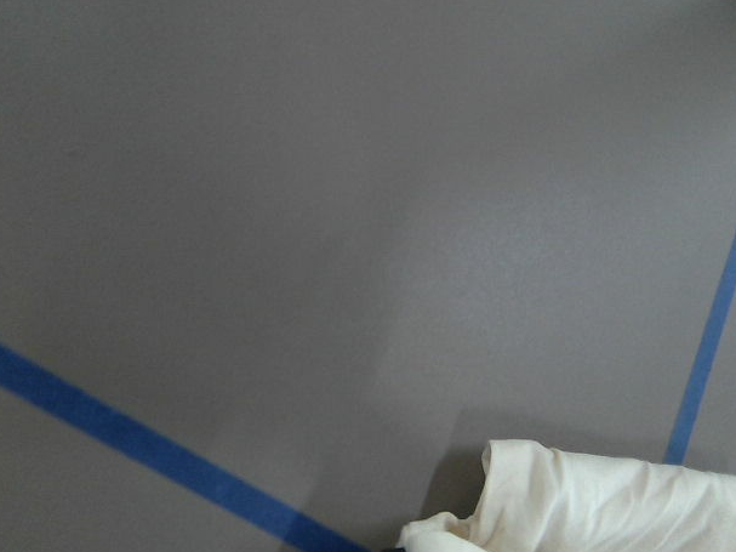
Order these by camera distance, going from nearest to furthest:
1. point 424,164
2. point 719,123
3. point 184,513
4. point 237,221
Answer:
1. point 184,513
2. point 237,221
3. point 424,164
4. point 719,123

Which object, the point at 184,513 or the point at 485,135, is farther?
the point at 485,135

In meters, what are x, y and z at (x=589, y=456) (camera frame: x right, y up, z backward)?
(0.088, -0.072, -0.223)

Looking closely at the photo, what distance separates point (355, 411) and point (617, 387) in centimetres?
11.6

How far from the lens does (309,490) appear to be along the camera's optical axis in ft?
0.615

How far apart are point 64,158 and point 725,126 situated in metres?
0.299

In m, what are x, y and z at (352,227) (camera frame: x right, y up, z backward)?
(-0.006, 0.018, -0.209)

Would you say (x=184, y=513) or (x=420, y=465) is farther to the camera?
(x=420, y=465)

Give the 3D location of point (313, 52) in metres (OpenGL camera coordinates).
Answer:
(-0.021, 0.085, -0.216)

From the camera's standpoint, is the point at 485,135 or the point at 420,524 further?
the point at 485,135

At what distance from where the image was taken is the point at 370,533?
7.54 inches

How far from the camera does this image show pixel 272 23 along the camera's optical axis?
0.697 ft

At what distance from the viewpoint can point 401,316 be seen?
8.24 inches

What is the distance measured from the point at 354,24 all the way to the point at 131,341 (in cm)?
14.6

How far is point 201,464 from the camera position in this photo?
0.178 m

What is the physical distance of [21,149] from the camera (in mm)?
177

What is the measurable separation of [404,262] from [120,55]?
12.2 cm

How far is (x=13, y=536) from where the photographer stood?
0.159 m

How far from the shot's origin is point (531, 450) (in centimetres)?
21.4

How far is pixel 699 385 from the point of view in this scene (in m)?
0.251

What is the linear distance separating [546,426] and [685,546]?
0.079 m

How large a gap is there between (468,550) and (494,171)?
0.143 meters

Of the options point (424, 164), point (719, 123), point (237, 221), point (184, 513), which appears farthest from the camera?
point (719, 123)
